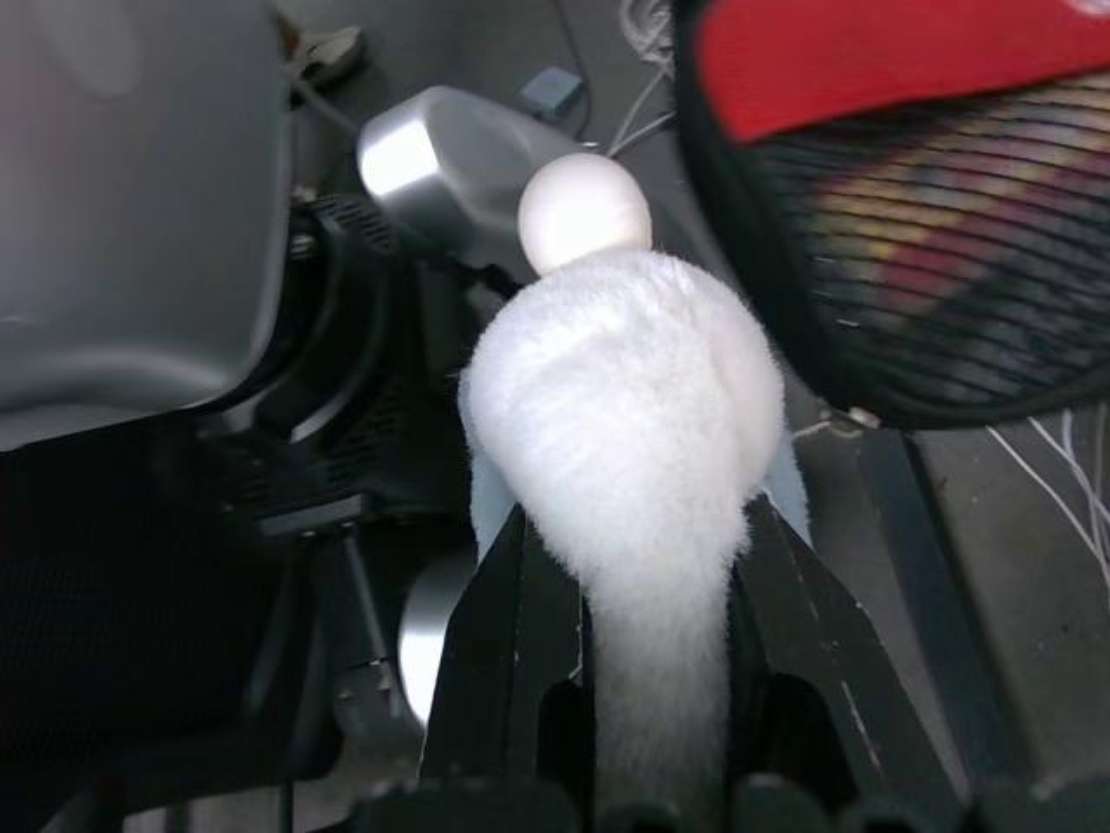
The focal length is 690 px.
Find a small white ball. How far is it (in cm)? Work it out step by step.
Location: (585, 209)
Edges: (517, 226), (641, 193)
Apparent size = sqrt((641 - 517)^2 + (226 - 193)^2) = 128 px
True size: about 1.8 cm
Distance from the camera = focal length * true size / apparent size = 690 * 1.8 / 128 = 9.7 cm
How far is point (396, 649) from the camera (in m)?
0.25
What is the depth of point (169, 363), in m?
0.14
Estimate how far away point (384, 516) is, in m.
0.25
